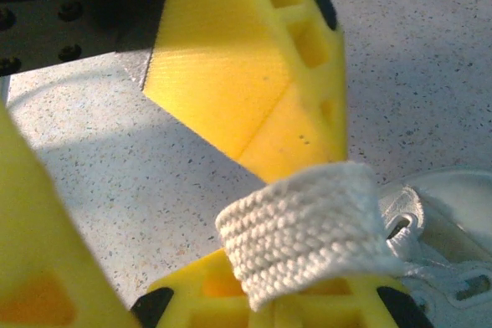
the sneaker depth estimate: 15.4 centimeters.
the sneaker left-right relation to gripper: Right.
